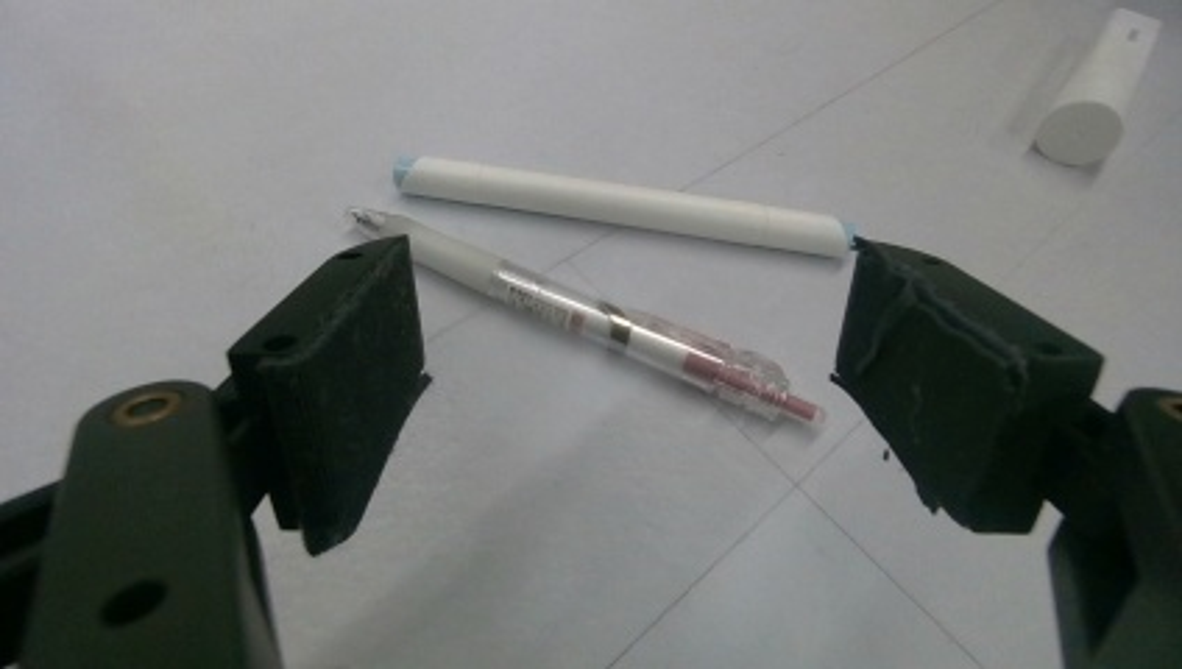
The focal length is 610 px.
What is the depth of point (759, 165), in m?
0.215
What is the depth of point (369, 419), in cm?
8.9
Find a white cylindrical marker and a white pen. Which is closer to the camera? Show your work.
White cylindrical marker: pixel (1080, 129), depth ≈ 21.3 cm
White pen: pixel (737, 374), depth ≈ 15.9 cm
Depths: 15.9 < 21.3
Closer: white pen
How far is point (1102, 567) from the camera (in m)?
0.065
